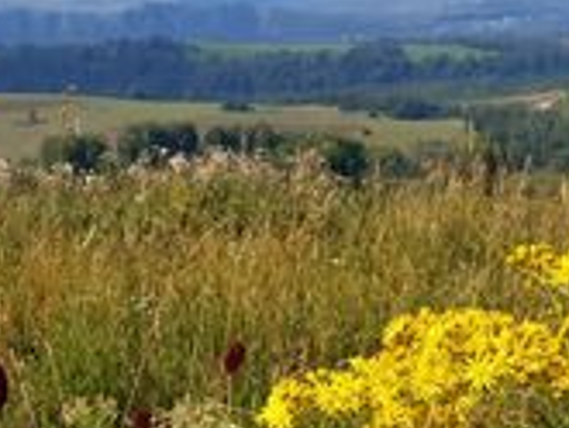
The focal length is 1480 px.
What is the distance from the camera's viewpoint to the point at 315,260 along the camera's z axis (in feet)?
26.5

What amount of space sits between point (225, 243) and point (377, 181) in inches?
112

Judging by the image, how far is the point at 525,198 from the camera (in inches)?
437

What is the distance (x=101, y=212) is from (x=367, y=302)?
2.78 m

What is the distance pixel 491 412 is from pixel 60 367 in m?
3.16

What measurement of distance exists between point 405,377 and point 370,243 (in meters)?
6.02

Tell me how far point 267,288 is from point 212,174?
309 centimetres

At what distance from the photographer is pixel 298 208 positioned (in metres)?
9.71

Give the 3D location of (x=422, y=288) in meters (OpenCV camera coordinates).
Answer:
(0.71, 0.38, 7.66)

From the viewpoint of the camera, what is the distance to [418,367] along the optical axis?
3.04 m

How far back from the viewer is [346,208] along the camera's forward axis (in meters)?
10.2

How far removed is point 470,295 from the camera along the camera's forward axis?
755 cm

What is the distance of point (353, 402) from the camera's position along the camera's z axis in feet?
10.2

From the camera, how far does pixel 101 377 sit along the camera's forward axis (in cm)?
618

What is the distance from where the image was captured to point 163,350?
252 inches

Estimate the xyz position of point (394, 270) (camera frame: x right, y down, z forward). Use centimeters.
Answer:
(59, 31, 796)

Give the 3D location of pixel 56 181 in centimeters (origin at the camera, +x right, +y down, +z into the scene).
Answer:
(-156, -22, 1004)
